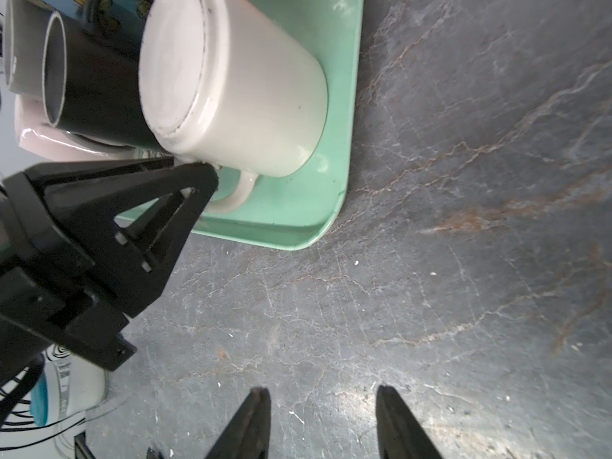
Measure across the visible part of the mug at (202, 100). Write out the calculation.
True size ~ 9.1 cm
Opposite edges: (154, 134), (293, 39)
Apparent size = sqrt((293 - 154)**2 + (134 - 39)**2) = 168 px
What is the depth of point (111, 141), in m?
0.251
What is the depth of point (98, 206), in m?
0.123
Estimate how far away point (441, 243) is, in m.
0.144
